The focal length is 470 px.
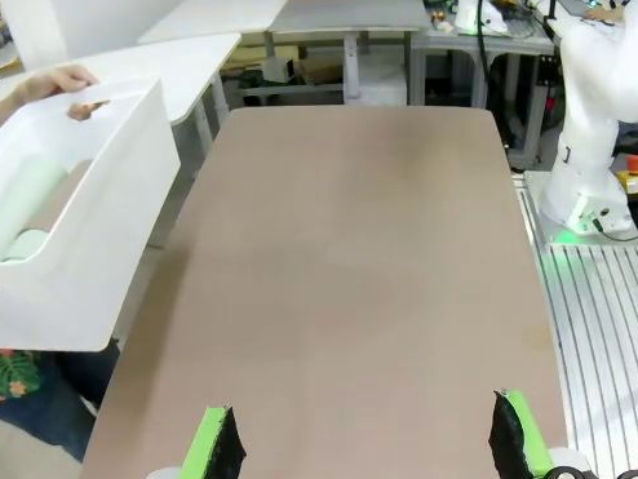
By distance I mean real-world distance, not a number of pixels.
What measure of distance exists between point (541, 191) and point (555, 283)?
0.905 feet

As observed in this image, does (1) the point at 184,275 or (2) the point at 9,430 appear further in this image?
(2) the point at 9,430

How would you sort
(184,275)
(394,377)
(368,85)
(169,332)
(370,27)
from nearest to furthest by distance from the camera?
(394,377)
(169,332)
(184,275)
(370,27)
(368,85)

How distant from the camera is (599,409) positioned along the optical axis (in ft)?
2.04

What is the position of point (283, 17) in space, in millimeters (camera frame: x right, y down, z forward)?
(-157, -999, 1944)

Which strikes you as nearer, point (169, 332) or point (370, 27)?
point (169, 332)

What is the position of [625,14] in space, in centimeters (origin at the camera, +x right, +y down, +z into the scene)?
(53.6, -40.7, 63.4)

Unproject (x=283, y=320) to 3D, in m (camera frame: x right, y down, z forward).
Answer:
(-0.049, 0.113, 0.645)

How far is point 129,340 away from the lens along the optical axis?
642 mm

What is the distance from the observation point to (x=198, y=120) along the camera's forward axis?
1.54 m

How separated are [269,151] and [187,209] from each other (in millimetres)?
216

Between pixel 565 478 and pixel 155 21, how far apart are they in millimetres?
2778

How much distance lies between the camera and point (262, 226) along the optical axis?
0.79m

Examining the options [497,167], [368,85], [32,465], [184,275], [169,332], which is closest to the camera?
[169,332]

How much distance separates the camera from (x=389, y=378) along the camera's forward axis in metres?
0.56

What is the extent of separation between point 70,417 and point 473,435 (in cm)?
74.3

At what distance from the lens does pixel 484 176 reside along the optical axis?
0.83 m

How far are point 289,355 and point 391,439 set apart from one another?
6.92 inches

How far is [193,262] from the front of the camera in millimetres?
742

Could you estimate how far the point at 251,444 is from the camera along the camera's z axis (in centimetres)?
51.8

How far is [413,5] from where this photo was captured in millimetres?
1933

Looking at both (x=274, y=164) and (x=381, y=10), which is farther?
(x=381, y=10)

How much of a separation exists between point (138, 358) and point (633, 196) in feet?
3.52
